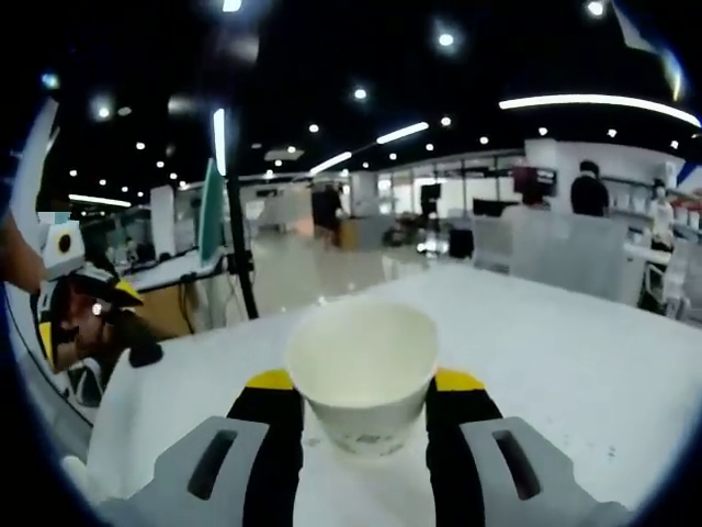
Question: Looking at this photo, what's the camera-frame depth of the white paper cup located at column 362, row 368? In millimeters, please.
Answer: 114mm

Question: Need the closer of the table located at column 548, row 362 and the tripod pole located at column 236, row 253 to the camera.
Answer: the table

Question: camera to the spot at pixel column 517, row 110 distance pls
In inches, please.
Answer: 107.5in

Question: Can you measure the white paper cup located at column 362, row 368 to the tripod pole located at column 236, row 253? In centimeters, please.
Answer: 59.8cm

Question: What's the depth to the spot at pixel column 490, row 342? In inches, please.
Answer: 15.0in

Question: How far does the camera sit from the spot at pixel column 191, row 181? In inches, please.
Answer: 195.0in

